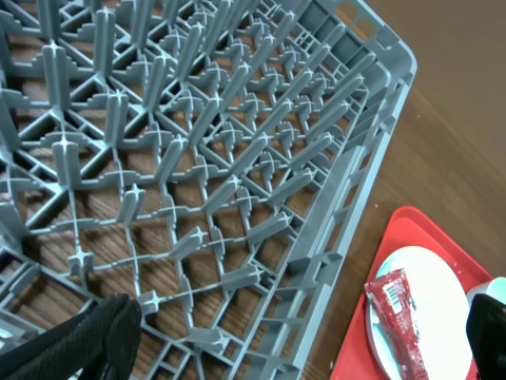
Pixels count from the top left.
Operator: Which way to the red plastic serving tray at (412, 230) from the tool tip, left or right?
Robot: right
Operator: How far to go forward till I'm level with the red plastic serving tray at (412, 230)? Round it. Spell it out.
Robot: fourteen inches
